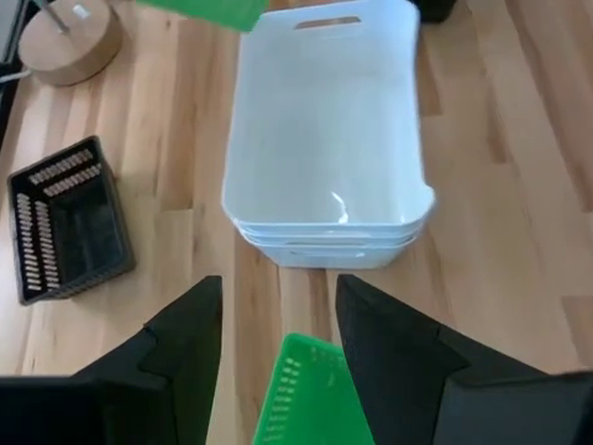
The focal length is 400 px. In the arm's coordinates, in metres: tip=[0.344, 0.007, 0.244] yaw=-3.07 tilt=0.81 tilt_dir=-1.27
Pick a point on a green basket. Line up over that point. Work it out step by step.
Green basket: at (311, 413)
Going straight down, the gripper lands at: (332, 372)
Gap right in the picture ≈ -0.019 m
Gap up in the picture ≈ -0.031 m
Picture right, in the arm's axes = (cos(yaw), sin(yaw)) = (cos(-3.07), sin(-3.07)) = (-0.997, -0.072)
Picture up, in the arm's axes = (-sin(yaw), cos(yaw)) = (0.072, -0.997)
Move = gap right × picture right + gap up × picture up = -0.019 × (-0.997, -0.072) + (-0.031) × (0.072, -0.997) = (0.017, 0.032) m
New position = tip + move = (0.344, 0.007) + (0.017, 0.032) = (0.361, 0.039) m
Distance to move = √(0.017² + 0.032²) = 0.036 m
Lined up before moving (within 0.02 m)? 0.036 ≥ 0.02, so no
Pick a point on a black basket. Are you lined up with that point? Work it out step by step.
Black basket: at (73, 249)
Going straight down, the gripper lands at: (332, 372)
Gap right in the picture ≈ -0.266 m
Gap up in the picture ≈ 0.132 m
Picture right, in the arm's axes = (cos(yaw), sin(yaw)) = (cos(-3.07), sin(-3.07)) = (-0.997, -0.072)
Picture up, in the arm's axes = (-sin(yaw), cos(yaw)) = (0.072, -0.997)
Move = gap right × picture right + gap up × picture up = -0.266 × (-0.997, -0.072) + 0.132 × (0.072, -0.997) = (0.275, -0.112) m
New position = tip + move = (0.344, 0.007) + (0.275, -0.112) = (0.619, -0.105) m
Distance to move = √(0.275² + (-0.112)²) = 0.297 m
Lined up (within 0.02 m)? 0.297 ≥ 0.02, so no
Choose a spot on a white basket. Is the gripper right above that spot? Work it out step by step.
White basket: at (325, 166)
Going straight down, the gripper lands at: (332, 372)
Gap right in the picture ≈ 0.011 m
Gap up in the picture ≈ 0.190 m
Picture right, in the arm's axes = (cos(yaw), sin(yaw)) = (cos(-3.07), sin(-3.07)) = (-0.997, -0.072)
Picture up, in the arm's axes = (-sin(yaw), cos(yaw)) = (0.072, -0.997)
Move = gap right × picture right + gap up × picture up = 0.011 × (-0.997, -0.072) + 0.190 × (0.072, -0.997) = (0.003, -0.190) m
New position = tip + move = (0.344, 0.007) + (0.003, -0.190) = (0.347, -0.183) m
Distance to move = √(0.003² + (-0.190)²) = 0.190 m
Lined up (within 0.02 m)? 0.190 ≥ 0.02, so no
